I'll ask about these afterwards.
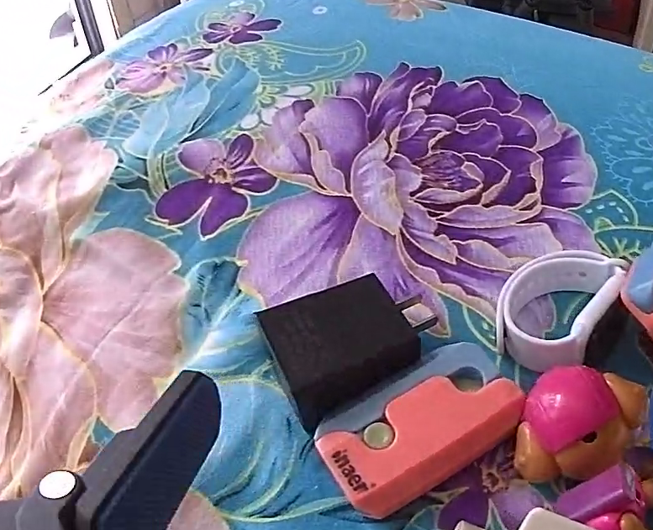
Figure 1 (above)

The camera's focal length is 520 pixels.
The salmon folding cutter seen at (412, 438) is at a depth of 0.163 metres.
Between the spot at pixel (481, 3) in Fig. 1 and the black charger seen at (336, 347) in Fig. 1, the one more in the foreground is the black charger seen at (336, 347) in Fig. 1.
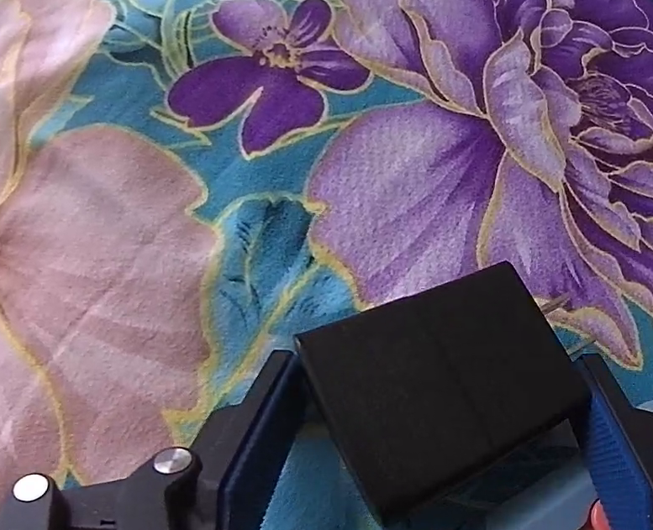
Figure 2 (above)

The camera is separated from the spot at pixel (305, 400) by 0.117 metres.
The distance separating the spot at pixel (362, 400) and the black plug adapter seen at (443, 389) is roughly 0.016 metres.
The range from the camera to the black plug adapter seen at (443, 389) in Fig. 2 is 0.100 metres.
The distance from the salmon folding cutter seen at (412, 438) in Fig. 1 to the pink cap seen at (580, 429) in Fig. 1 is 0.055 metres.
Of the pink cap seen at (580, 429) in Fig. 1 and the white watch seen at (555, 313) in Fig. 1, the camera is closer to the pink cap.
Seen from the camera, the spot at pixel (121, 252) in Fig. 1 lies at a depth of 0.254 metres.
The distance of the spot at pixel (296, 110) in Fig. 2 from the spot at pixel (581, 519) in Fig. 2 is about 0.140 metres.
